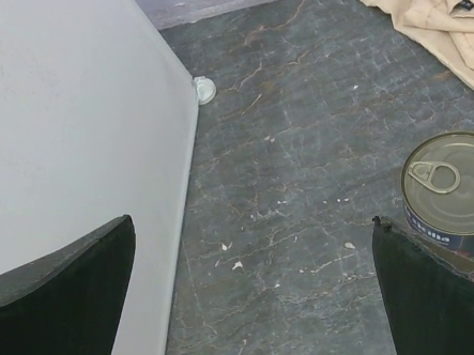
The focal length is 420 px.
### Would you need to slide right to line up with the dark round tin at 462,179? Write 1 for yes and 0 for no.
1

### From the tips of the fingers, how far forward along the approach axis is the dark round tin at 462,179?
9.4 cm

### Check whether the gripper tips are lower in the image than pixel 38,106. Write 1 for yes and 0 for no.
1

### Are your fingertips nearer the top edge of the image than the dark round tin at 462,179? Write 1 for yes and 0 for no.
0

